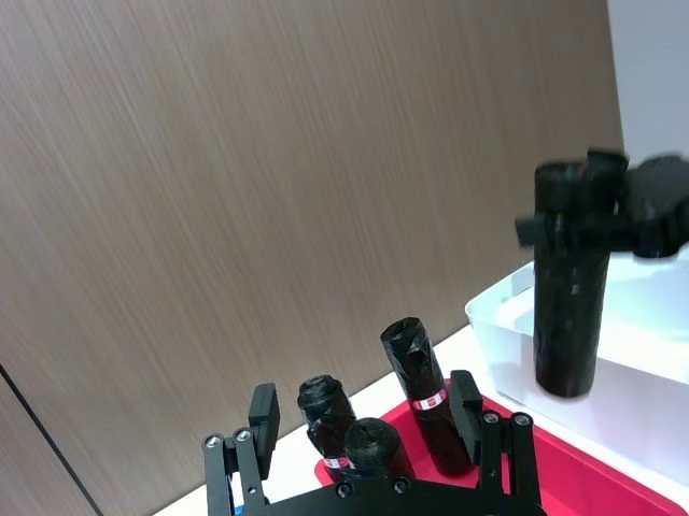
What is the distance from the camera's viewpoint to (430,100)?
60.8 centimetres

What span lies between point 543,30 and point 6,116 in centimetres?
73.8

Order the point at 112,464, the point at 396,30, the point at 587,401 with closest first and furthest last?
the point at 587,401 → the point at 112,464 → the point at 396,30

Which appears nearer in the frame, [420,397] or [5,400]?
[420,397]

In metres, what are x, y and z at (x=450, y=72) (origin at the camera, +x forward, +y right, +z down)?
(0.615, 0.152, -0.263)

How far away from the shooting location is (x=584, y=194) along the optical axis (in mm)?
223

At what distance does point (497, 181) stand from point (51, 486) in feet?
2.34

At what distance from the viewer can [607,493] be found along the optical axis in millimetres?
314

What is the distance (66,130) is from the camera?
0.43m

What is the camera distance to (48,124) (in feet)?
1.38

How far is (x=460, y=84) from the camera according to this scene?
0.63 m

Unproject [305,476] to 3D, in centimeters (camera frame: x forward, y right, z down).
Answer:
(49.8, -4.9, 26.5)

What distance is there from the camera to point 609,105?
2.514 feet

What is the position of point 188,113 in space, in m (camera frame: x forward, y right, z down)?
(0.475, -0.177, -0.157)

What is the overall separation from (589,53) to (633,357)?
1.735ft

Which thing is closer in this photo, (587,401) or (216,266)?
(587,401)

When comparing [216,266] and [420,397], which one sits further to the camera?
[216,266]

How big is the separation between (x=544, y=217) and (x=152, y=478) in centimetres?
52.7

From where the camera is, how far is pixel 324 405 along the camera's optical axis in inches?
14.07

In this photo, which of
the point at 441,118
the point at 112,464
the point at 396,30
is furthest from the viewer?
the point at 441,118

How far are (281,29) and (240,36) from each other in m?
0.05

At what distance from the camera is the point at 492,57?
0.64 m

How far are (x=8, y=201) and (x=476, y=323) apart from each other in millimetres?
504
